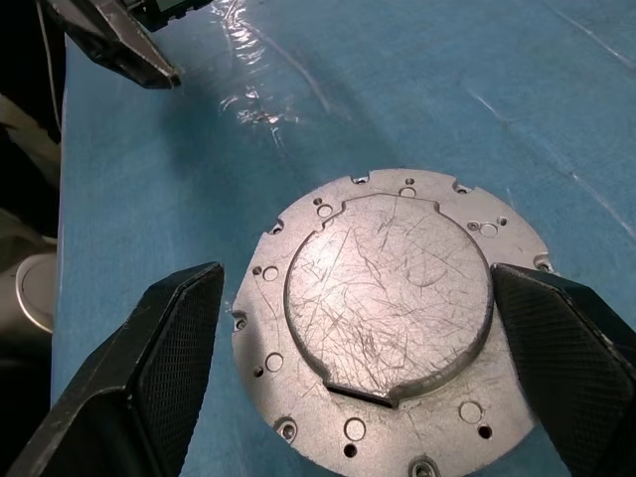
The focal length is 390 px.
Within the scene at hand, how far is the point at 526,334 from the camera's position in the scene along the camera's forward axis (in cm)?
8.5

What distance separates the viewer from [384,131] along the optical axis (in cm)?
20.9

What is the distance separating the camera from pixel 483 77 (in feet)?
0.70

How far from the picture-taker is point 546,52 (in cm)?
21.2

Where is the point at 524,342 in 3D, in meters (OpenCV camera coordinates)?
(0.046, 0.022, 0.086)

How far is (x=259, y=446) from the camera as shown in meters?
0.14

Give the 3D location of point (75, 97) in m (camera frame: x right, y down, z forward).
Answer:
(-0.188, -0.113, 0.305)

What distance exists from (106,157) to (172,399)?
0.23 metres

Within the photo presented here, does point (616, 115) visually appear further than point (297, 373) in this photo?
Yes

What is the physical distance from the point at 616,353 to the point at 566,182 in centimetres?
12.8

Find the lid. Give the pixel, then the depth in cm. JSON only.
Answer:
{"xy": [389, 308], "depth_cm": 9.5}

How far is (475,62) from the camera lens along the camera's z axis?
0.22 meters

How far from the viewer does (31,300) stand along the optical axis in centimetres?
26.1

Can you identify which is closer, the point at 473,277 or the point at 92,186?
the point at 473,277

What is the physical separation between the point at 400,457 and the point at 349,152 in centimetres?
15.6

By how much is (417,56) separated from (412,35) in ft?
0.08

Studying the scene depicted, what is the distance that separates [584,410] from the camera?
0.07 meters
